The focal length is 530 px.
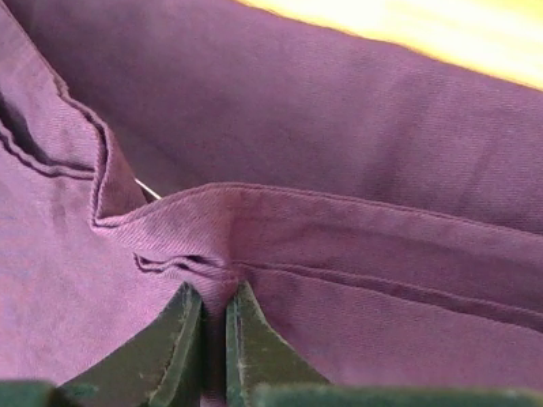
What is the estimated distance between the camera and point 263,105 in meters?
0.204

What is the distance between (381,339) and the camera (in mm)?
164

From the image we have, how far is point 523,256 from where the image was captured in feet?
0.499

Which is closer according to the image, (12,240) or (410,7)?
(410,7)

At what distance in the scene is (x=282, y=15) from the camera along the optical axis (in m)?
0.200

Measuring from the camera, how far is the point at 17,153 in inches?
7.84

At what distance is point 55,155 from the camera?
0.620ft

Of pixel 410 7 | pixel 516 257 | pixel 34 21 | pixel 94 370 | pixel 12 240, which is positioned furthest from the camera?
pixel 34 21

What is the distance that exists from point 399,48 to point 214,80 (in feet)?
0.245

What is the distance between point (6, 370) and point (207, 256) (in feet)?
0.557

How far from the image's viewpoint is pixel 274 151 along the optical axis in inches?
7.96

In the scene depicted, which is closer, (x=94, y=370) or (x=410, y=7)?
(x=94, y=370)

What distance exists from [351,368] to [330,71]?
10.2cm

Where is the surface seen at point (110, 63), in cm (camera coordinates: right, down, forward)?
(-7.4, -6.4, 24.0)

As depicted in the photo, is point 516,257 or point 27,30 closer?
point 516,257

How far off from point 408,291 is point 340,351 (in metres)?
0.028

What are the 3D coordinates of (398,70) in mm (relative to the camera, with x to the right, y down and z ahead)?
(42, -44, 179)

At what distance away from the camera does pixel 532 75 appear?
0.524 feet

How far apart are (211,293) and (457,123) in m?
0.096

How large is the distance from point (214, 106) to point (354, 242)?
0.086m

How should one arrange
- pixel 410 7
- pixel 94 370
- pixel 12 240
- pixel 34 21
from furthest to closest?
pixel 34 21
pixel 12 240
pixel 410 7
pixel 94 370

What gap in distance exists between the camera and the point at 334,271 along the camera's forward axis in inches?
6.67

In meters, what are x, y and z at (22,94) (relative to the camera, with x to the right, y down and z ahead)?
(-0.095, -0.042, 0.197)
